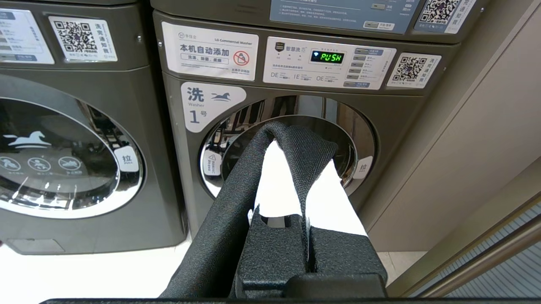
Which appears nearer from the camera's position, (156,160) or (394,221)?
(156,160)

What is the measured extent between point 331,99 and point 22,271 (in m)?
1.325

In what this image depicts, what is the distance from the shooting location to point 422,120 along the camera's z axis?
31.40 inches

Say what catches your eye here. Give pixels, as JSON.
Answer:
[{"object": "black woven garment", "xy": [237, 203]}]

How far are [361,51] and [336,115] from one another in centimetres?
18.0

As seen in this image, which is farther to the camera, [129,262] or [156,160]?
[129,262]

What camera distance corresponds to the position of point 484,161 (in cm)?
88.3

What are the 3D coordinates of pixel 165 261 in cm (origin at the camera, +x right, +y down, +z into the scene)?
(-44.8, 46.2, 116.4)

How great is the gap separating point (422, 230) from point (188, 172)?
3.350 feet

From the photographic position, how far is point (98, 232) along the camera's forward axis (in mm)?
1029

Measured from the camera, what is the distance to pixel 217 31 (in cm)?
53.5

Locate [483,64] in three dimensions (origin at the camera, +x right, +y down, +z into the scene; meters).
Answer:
(0.492, -0.203, 0.636)

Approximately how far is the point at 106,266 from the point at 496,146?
147.2 cm

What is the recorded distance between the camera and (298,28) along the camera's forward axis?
53.5 centimetres

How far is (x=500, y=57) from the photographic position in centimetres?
62.0

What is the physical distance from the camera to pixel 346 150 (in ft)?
2.702

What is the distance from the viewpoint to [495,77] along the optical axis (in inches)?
25.76

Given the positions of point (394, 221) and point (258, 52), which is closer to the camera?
point (258, 52)
